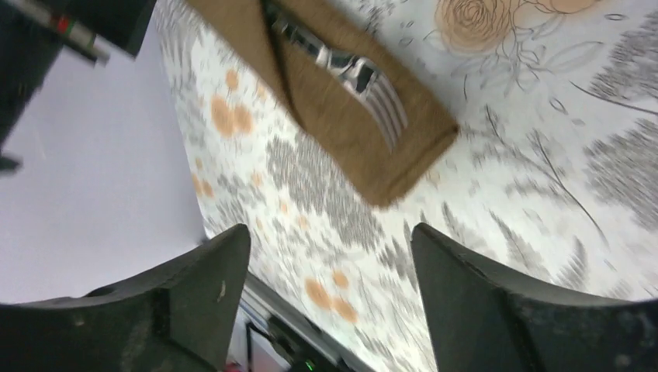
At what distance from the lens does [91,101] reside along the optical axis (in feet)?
1.339

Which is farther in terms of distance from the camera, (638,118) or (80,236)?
(80,236)

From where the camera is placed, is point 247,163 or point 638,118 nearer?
point 638,118

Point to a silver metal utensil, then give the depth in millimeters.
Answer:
(365, 77), 190 millimeters

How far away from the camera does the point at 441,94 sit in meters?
0.188

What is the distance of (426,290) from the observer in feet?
0.423

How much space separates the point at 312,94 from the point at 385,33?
0.062m

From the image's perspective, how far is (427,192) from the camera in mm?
219

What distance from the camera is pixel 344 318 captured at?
35.0 centimetres

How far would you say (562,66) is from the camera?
14.5 cm

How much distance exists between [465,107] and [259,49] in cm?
14.3

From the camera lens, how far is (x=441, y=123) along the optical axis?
6.74 inches

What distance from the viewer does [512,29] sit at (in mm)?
153

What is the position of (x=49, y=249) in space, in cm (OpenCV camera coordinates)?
(-36.7, 7.7, 43.1)

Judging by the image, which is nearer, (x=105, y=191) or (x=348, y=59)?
(x=348, y=59)

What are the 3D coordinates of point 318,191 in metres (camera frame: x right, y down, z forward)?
(-0.012, 0.001, 0.297)

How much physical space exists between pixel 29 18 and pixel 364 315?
1.104ft

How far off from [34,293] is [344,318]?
1.352 ft
